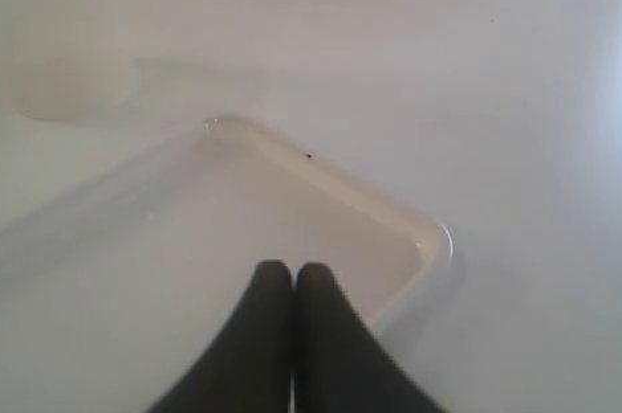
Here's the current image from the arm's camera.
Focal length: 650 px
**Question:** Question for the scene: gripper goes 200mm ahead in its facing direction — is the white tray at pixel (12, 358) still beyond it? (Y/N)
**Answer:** N

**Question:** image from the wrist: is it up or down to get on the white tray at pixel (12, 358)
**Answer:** down

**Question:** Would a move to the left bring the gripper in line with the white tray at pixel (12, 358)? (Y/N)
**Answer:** Y

